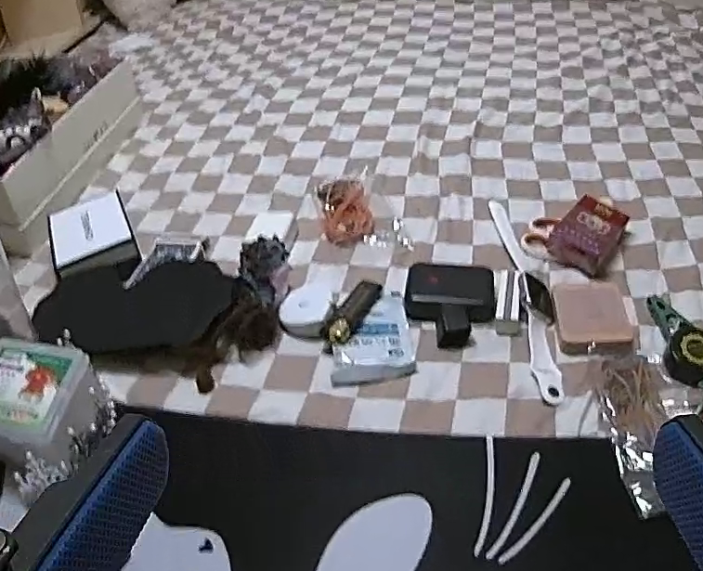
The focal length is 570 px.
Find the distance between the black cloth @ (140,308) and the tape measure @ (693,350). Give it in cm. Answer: 45.3 cm
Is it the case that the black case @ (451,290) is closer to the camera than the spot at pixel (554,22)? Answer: yes
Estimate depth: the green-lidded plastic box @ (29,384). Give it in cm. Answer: 37.4 cm
